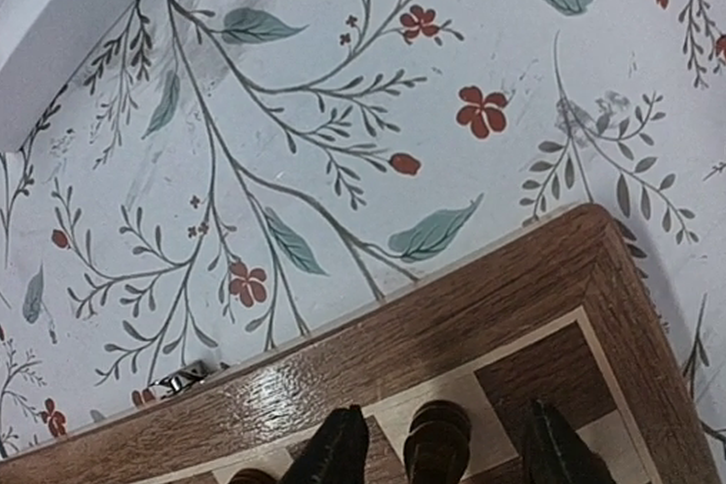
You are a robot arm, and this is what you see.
gripper move to the dark brown chessman at (x=438, y=446) (L/R, U/D, F/B): 0.001 m left, 0.011 m down and 0.002 m forward
